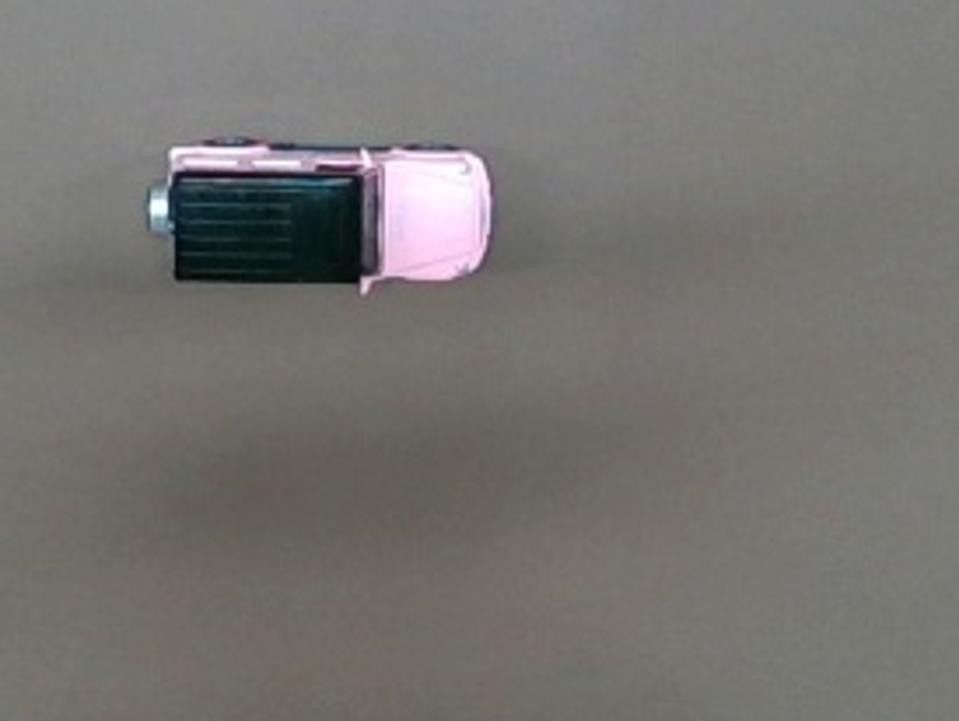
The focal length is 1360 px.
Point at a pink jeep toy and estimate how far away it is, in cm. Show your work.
Location: (257, 211)
Edges: (148, 213), (487, 220)
Apparent span = sqrt((487 - 148)**2 + (220 - 213)**2) = 339 px
Real span ~ 12.8 cm
Distance from the camera = focal length * real span / apparent span = 1360 * 12.8 / 339 = 51.4 cm
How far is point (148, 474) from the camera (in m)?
0.577
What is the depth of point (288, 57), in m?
0.540
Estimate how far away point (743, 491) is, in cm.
57.7
